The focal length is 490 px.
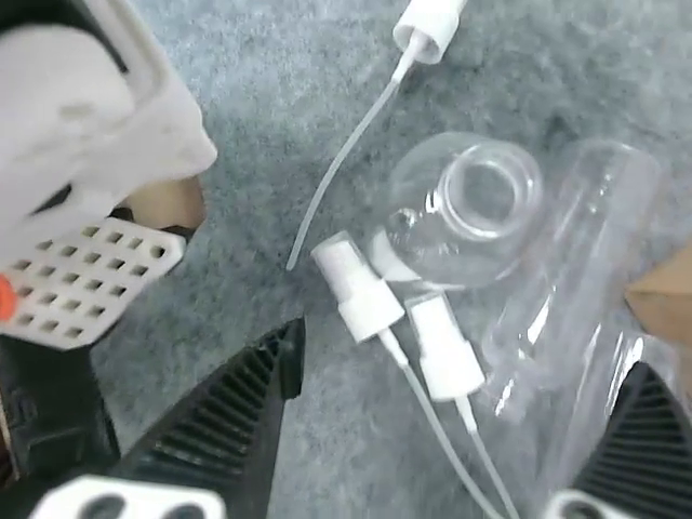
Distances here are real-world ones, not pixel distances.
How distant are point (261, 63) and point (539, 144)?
124 millimetres

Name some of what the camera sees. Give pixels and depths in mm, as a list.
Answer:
- upright uncapped bottle (476, 207): 204 mm

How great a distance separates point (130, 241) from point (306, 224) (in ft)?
0.222

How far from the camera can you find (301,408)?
0.203m

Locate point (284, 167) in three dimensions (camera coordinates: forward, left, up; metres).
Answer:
(0.205, 0.030, 0.040)

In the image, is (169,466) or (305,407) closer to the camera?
(169,466)

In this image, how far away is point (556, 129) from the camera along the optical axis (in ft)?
0.707

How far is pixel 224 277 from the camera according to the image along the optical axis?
0.663 ft

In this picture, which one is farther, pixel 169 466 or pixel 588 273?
pixel 588 273

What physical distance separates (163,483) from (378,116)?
168 mm

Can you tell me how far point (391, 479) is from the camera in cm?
20.8

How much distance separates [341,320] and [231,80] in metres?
0.110

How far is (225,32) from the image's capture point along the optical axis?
20.3cm

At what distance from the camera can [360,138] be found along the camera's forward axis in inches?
8.19

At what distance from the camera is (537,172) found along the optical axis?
8.26 inches

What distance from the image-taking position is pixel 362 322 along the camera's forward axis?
0.192 meters

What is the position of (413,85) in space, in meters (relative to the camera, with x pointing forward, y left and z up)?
(0.210, -0.025, 0.075)
